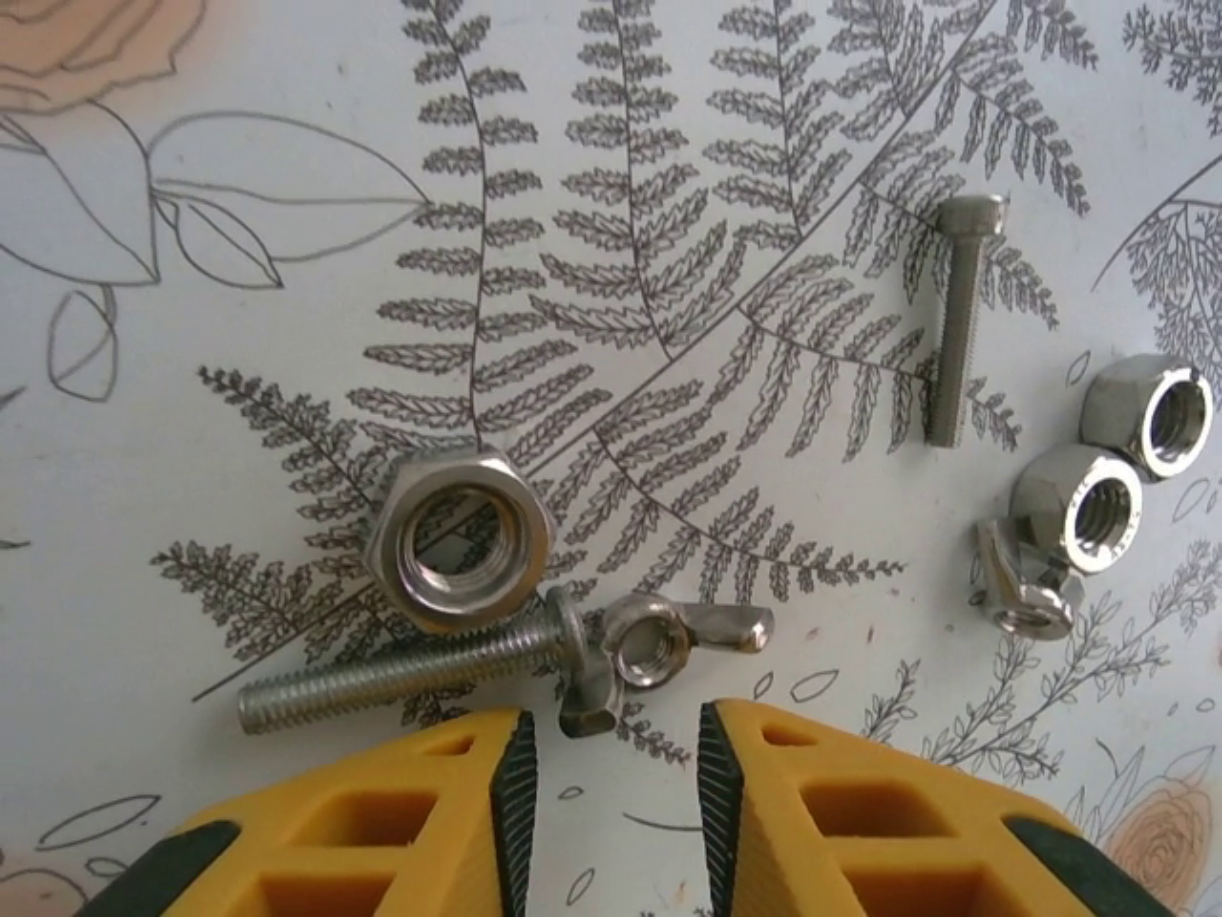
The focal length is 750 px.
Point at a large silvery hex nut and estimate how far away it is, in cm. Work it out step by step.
Position in the image: (1148, 409)
Edges: (1125, 454), (1180, 360)
Size in the image = √((1180 − 1125)² + (454 − 360)²) = 109 px
Actual size ≈ 1.7 cm
Depth = focal length × actual size / size in the image = 750 × 1.7 / 109 = 11.7 cm
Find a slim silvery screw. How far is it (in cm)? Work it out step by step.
Position in the image: (974, 218)
Edges: (926, 440), (976, 195)
Size in the image = √((976 − 926)² + (440 − 195)²) = 250 px
Actual size ≈ 3.5 cm
Depth = focal length × actual size / size in the image = 750 × 3.5 / 250 = 10.5 cm
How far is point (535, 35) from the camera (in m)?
0.08
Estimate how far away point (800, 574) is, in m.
0.11
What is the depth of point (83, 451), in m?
0.07
